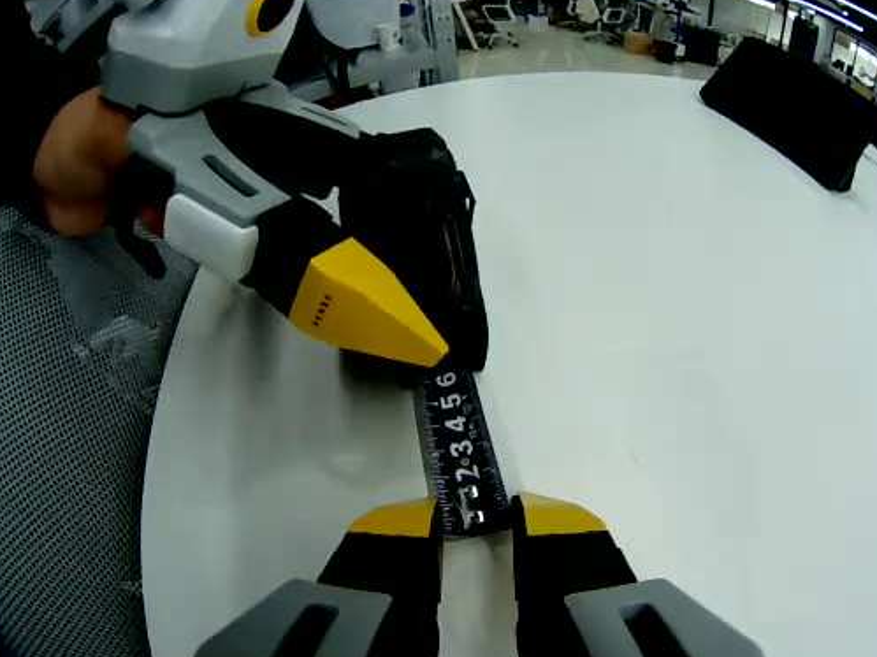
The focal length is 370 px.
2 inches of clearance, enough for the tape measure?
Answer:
Yep.
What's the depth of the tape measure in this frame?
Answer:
4.9 inches.
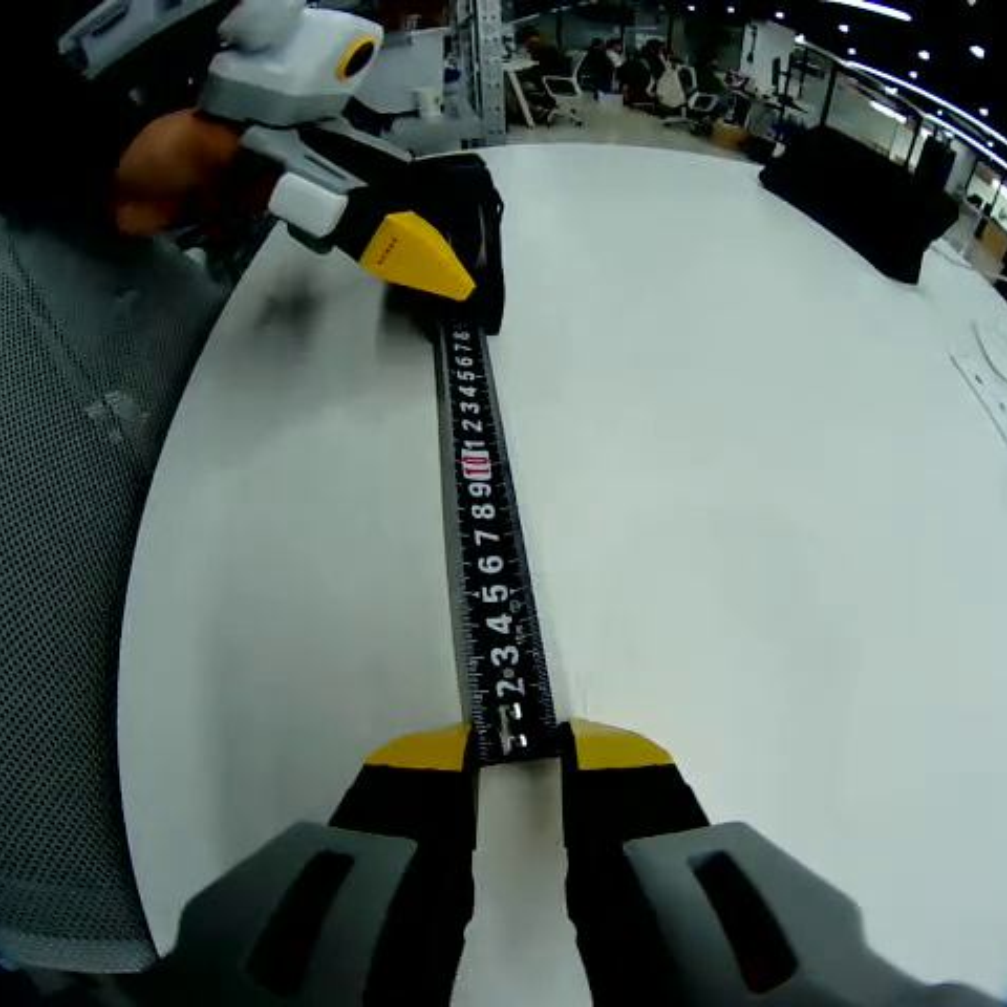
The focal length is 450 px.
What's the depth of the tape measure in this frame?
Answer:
4.6 inches.
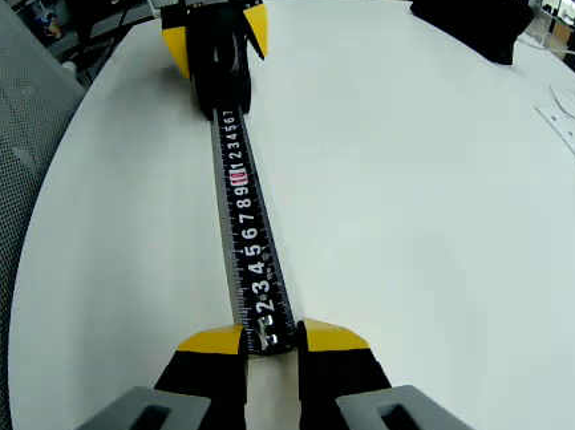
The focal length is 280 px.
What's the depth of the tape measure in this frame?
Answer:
5.4 inches.
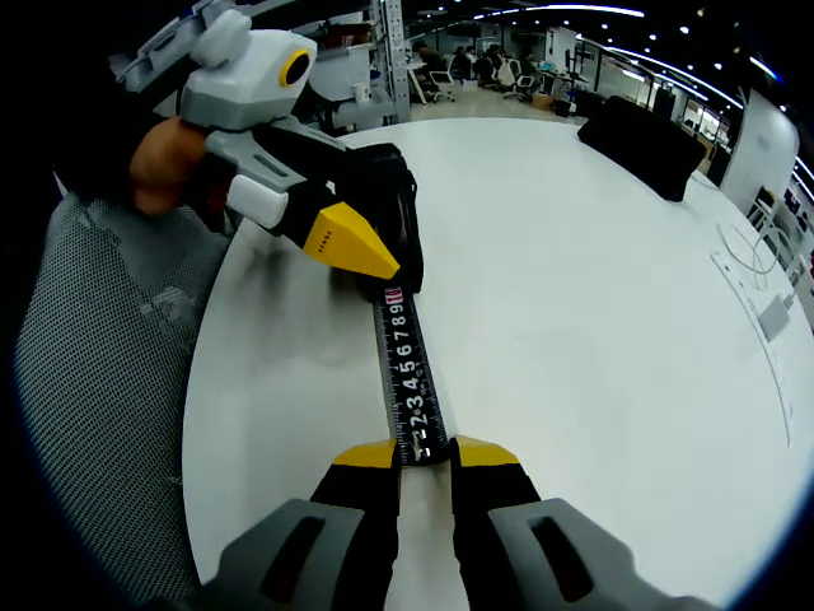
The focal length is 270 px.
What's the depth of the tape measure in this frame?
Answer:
4.6 inches.
